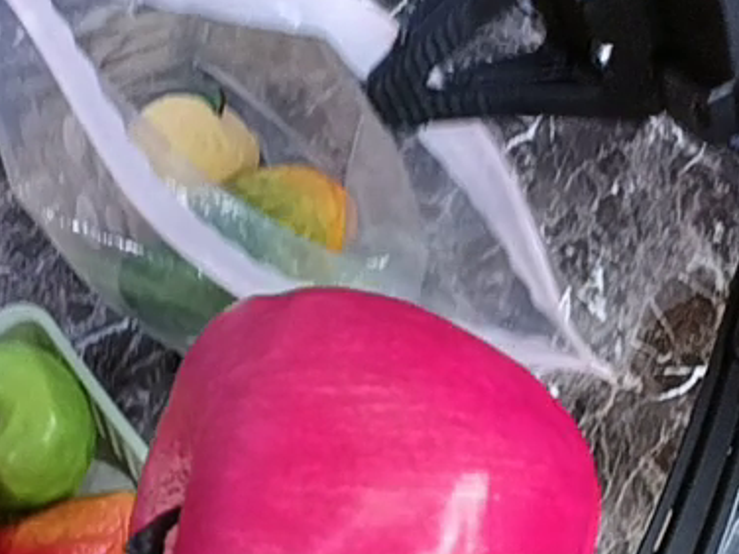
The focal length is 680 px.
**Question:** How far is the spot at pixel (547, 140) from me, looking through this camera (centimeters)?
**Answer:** 54.3 cm

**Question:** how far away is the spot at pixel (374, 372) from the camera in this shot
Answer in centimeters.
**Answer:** 7.9 cm

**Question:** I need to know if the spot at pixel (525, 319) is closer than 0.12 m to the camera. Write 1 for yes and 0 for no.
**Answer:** 0

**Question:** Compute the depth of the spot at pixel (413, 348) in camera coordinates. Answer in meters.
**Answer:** 0.084 m

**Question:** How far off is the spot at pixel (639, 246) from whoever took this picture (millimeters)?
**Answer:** 507 mm

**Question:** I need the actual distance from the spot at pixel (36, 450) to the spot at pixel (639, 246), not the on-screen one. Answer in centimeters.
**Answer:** 44.7 cm

